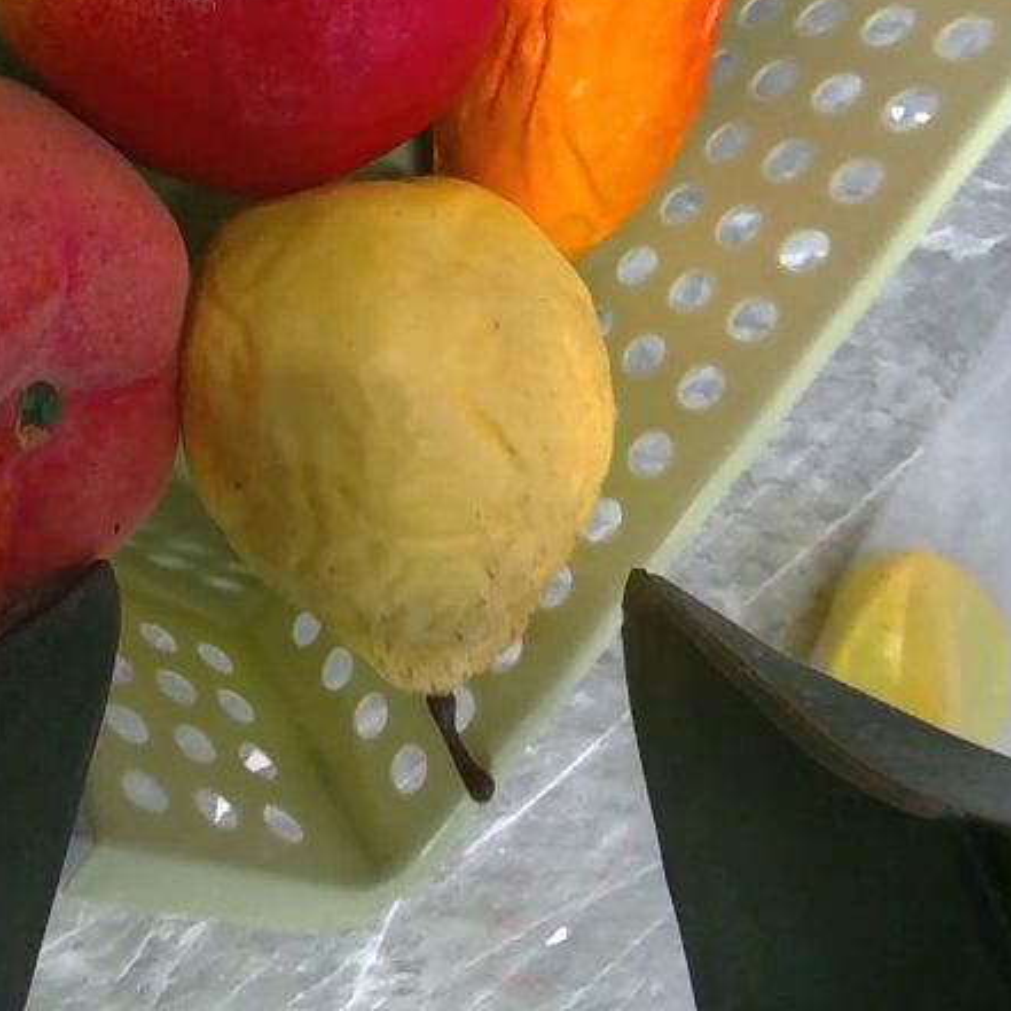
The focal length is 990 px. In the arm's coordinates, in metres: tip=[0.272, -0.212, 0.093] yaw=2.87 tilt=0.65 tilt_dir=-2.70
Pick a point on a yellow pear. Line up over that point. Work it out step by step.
Yellow pear: at (397, 427)
Where the gripper would land: (367, 583)
Offset right in the image ≈ 0.003 m
Offset up in the image ≈ 0.028 m
Image right, in the arm's axes = (cos(yaw), sin(yaw)) = (cos(2.87), sin(2.87)) = (-0.963, 0.268)
Image up, in the arm's axes = (-sin(yaw), cos(yaw)) = (-0.268, -0.963)
Move = offset right × image right + offset up × image up = 0.003 × (-0.963, 0.268) + 0.028 × (-0.268, -0.963) = (-0.010, -0.026) m
Goal = tip + move = (0.272, -0.212) + (-0.010, -0.026) = (0.262, -0.238) m
Distance to move = √((-0.010)² + (-0.026)²) = 0.028 m
Lined up before moving (within 0.02 m)? 0.028 ≥ 0.02, so no
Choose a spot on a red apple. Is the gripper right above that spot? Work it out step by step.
Red apple: at (244, 14)
Where the gripper would land: (367, 583)
Offset right in the image ≈ -0.009 m
Offset up in the image ≈ 0.078 m
Image right, in the arm's axes = (cos(yaw), sin(yaw)) = (cos(2.87), sin(2.87)) = (-0.963, 0.268)
Image up, in the arm's axes = (-sin(yaw), cos(yaw)) = (-0.268, -0.963)
Move = offset right × image right + offset up × image up = -0.009 × (-0.963, 0.268) + 0.078 × (-0.268, -0.963) = (-0.012, -0.078) m
Goal = tip + move = (0.272, -0.212) + (-0.012, -0.078) = (0.260, -0.290) m
Distance to move = √((-0.012)² + (-0.078)²) = 0.079 m
Lined up (within 0.02 m)? 0.079 ≥ 0.02, so no
